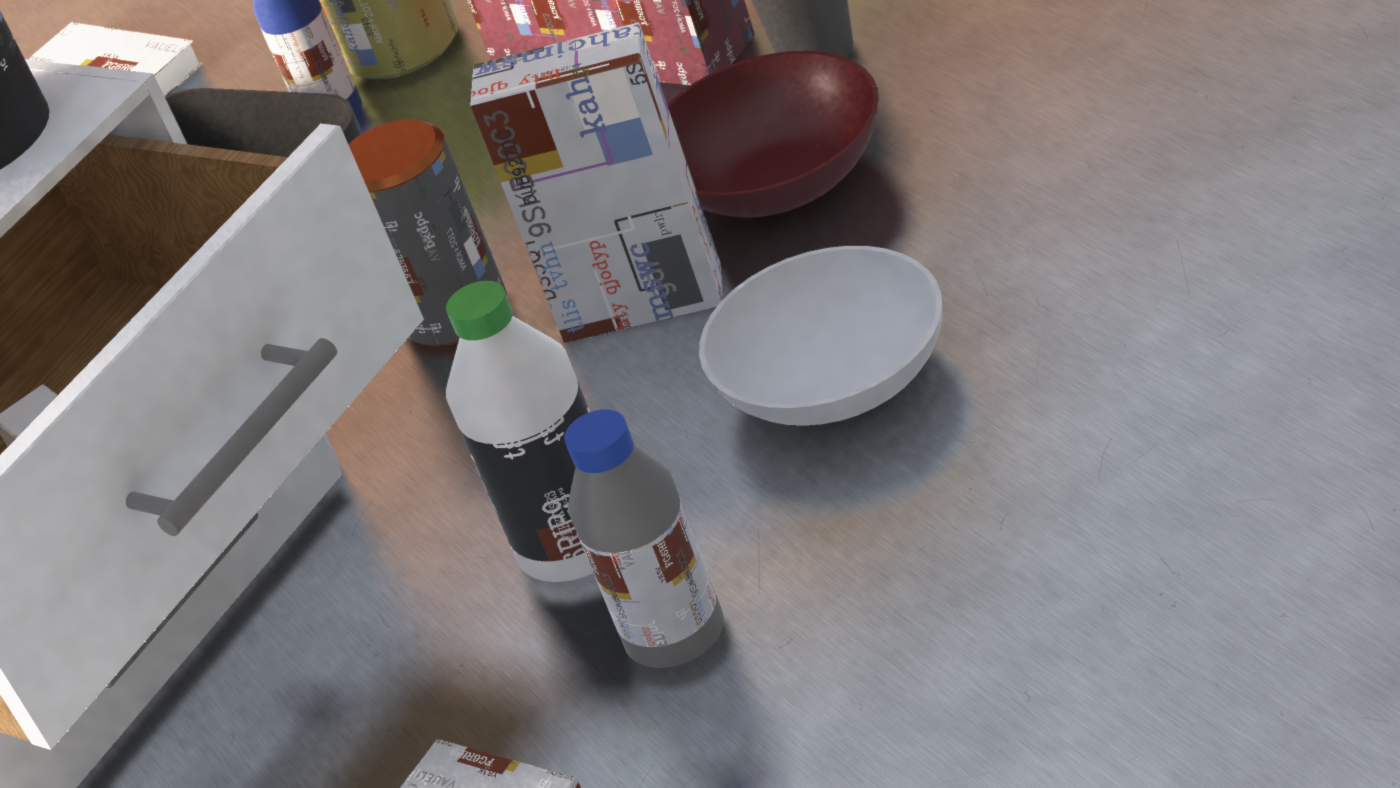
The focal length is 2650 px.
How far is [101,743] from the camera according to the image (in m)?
1.347

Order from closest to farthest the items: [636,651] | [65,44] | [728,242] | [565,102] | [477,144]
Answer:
[636,651]
[565,102]
[728,242]
[477,144]
[65,44]

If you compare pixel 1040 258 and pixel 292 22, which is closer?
pixel 1040 258

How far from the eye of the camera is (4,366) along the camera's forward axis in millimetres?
1388

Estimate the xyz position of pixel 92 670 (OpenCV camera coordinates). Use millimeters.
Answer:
(-268, 122, 1173)

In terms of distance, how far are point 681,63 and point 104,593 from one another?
25.54 inches

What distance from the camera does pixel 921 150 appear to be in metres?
1.575

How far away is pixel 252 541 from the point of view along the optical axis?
1.420 metres

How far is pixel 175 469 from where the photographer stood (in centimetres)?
119.8

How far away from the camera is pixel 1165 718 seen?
3.897 feet

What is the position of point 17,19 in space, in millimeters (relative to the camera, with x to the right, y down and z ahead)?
(-524, -287, 2036)

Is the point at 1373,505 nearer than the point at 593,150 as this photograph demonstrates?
Yes

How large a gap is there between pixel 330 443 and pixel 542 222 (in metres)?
0.171

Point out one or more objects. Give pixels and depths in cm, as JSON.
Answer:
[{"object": "can", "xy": [425, 218], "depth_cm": 149.7}, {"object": "bottle", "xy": [640, 544], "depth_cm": 124.9}]

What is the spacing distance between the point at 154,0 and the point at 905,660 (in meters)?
0.991

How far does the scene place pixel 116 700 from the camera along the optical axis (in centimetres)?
135.1

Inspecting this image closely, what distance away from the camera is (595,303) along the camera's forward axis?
1.507 meters

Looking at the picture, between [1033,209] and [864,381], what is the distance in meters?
0.162
